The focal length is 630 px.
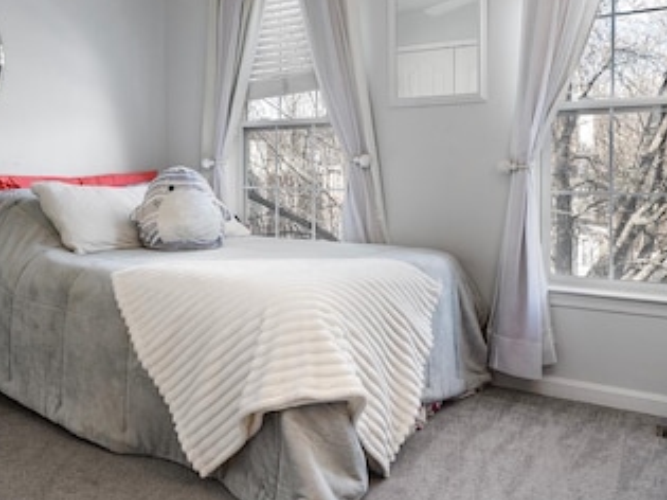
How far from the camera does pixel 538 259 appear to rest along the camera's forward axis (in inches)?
115

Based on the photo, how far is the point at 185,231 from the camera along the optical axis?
2.84 m

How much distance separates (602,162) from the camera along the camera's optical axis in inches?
115

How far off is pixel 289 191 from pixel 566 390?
5.67 feet

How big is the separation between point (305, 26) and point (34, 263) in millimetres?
1905

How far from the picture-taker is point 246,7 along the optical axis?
354 cm

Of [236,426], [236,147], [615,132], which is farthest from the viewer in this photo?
[236,147]

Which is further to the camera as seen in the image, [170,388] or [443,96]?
[443,96]

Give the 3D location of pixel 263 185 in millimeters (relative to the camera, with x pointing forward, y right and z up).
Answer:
(3804, -441, 403)

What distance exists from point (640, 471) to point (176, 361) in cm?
157

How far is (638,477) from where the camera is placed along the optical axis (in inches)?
90.4

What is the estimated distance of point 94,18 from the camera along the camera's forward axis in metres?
3.39

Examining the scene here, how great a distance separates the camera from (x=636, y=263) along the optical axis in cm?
293

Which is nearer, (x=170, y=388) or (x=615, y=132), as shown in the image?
(x=170, y=388)

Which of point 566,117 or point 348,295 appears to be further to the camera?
point 566,117

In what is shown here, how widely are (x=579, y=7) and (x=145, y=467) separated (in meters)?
2.48

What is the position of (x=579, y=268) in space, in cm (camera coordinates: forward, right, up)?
(303, 107, -6)

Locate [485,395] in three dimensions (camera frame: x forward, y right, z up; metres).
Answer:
(3.00, 0.65, -0.62)

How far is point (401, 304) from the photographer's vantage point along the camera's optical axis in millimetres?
2307

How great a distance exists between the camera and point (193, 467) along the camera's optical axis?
6.40 feet

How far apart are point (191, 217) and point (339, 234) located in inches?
38.3

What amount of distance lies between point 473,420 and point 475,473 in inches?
18.0

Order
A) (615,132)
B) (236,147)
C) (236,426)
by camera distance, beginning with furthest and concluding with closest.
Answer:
(236,147), (615,132), (236,426)
